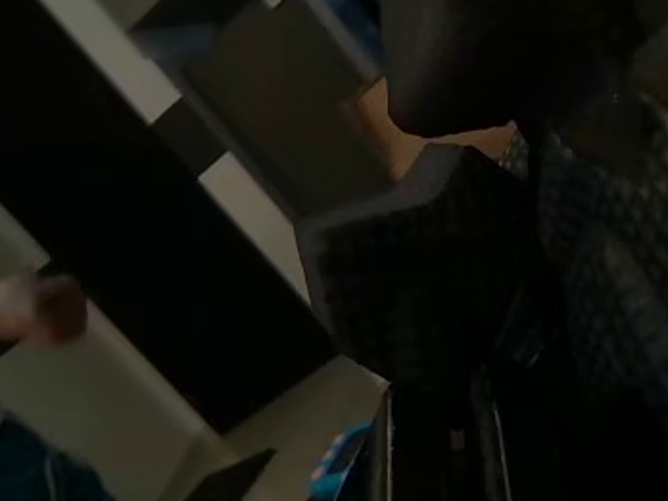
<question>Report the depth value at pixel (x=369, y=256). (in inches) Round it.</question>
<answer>Approximately 3 in.</answer>
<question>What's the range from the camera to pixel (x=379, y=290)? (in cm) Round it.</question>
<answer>Approximately 9 cm.</answer>
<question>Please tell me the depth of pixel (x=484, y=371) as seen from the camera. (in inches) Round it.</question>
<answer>Approximately 3 in.</answer>
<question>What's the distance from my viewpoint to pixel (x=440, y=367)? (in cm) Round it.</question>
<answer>Approximately 9 cm.</answer>
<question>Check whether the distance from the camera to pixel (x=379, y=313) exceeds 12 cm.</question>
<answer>No.</answer>
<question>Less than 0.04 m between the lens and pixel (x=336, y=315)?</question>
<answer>No.</answer>
